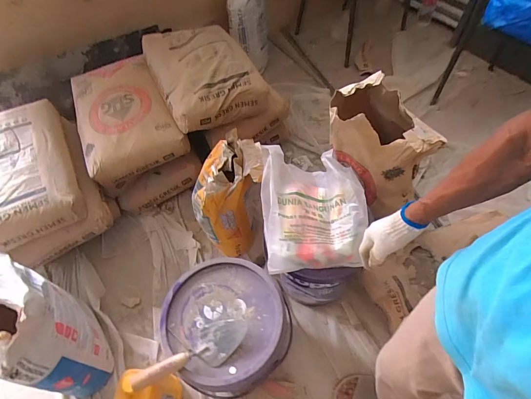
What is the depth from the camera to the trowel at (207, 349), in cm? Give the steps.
Edges: (126, 392), (244, 318)
Physical size across the line of sight ≈ 31.7 cm
Apparent size = √((244 - 126)² + (392 - 318)²) = 139 px
Focal length ≈ 330 px
Distance = focal length · physical size / apparent size = 330 · 31.7 / 139 = 75.3 cm
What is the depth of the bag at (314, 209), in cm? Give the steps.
Edges: (277, 145), (277, 274)
Physical size across the line of sight ≈ 34.5 cm
Apparent size = 274 - 145 = 129 px
Distance = focal length · physical size / apparent size = 330 · 34.5 / 129 = 88.3 cm
